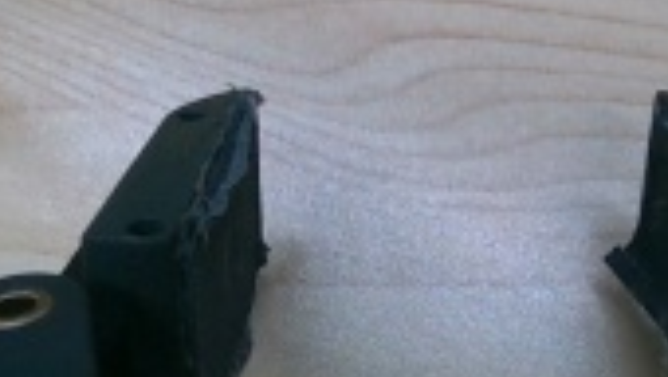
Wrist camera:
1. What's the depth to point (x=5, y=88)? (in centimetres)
12.8 cm
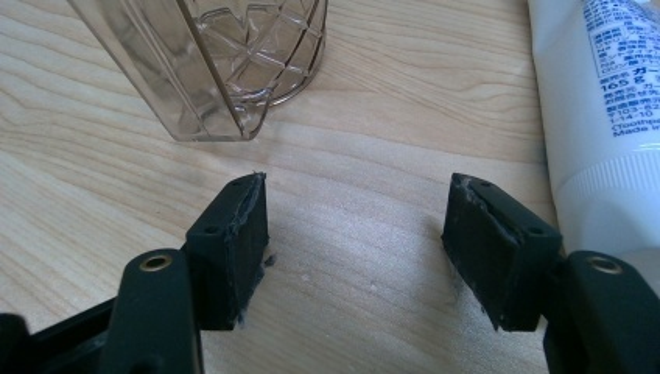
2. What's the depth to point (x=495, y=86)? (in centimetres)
13.9 cm
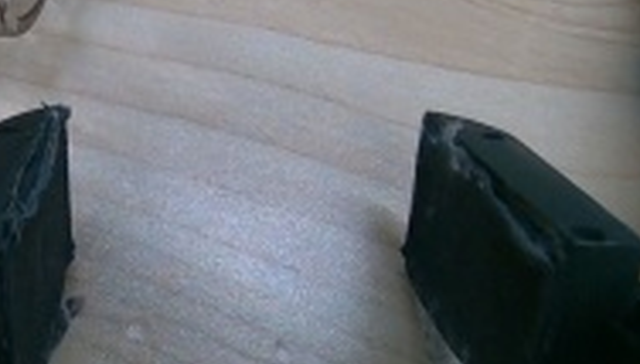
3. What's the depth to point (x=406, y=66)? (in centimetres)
12.9 cm
